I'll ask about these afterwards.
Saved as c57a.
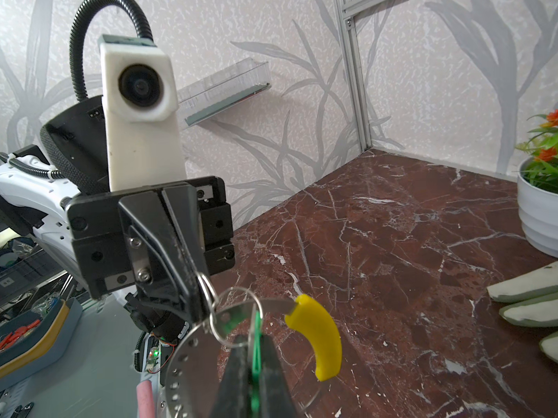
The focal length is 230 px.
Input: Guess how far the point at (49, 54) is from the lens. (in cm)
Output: 47.7 cm
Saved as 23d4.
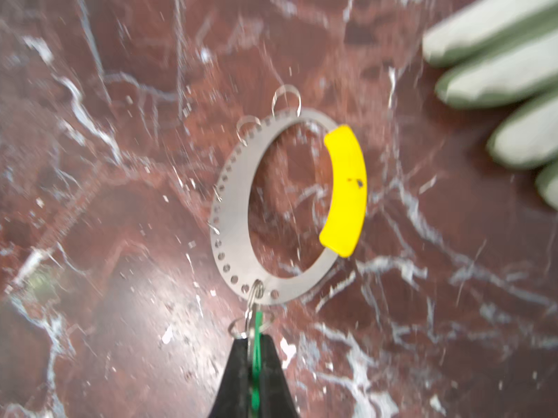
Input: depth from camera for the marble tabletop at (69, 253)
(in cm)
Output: 17.9 cm
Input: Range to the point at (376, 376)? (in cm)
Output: 15.5 cm
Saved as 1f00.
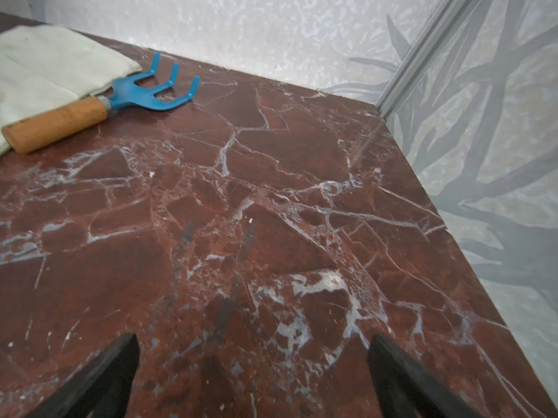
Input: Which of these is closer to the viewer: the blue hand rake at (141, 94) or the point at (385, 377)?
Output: The point at (385, 377)
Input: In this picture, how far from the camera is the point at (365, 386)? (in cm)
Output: 17.1 cm
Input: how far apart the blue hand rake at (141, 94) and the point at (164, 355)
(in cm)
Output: 25.7 cm
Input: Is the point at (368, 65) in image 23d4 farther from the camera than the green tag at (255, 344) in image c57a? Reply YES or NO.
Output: YES
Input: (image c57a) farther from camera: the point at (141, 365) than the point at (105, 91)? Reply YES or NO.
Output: YES
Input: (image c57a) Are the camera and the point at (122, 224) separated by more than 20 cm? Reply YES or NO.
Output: NO
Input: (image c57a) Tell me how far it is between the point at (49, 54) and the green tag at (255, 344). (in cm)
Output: 74.9 cm
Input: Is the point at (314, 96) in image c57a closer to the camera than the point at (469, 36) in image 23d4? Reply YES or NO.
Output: NO
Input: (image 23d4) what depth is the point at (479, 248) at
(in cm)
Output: 16.5 cm
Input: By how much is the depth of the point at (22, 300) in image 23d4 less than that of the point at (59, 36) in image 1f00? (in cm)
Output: 9.2 cm
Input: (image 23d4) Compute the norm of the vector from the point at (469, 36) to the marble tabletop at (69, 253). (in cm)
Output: 33.0 cm
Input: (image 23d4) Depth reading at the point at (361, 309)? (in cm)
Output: 16.2 cm
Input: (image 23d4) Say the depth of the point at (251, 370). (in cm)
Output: 7.8 cm
